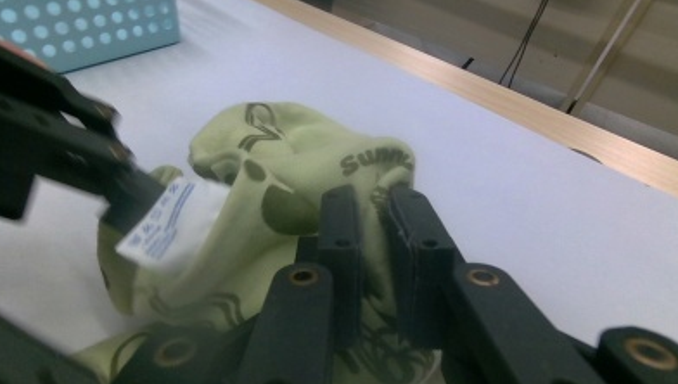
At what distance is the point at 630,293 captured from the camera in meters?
0.219

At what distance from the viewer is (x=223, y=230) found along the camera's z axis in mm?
99

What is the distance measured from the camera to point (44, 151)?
0.383 feet

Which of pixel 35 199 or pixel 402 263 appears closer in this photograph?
pixel 402 263

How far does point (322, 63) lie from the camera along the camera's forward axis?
388mm

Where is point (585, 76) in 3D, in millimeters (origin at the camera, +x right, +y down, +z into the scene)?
(803, -375, 1216)

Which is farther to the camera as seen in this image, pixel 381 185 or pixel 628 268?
pixel 628 268

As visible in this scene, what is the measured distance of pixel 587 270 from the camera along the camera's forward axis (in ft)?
0.748

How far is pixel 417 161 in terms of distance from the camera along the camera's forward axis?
11.37 inches

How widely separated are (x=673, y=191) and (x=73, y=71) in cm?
53.8

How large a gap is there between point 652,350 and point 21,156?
16.0cm

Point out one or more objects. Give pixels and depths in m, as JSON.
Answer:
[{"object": "garment", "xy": [301, 160], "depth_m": 0.113}]

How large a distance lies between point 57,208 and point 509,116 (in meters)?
0.391

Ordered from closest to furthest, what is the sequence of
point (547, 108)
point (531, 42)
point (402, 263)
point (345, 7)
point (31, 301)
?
point (402, 263), point (31, 301), point (547, 108), point (531, 42), point (345, 7)

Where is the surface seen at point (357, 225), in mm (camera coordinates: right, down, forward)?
(4, 8, 86)

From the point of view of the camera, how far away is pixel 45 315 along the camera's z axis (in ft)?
0.579

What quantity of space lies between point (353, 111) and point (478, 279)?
0.901ft

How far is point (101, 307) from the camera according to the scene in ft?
0.598
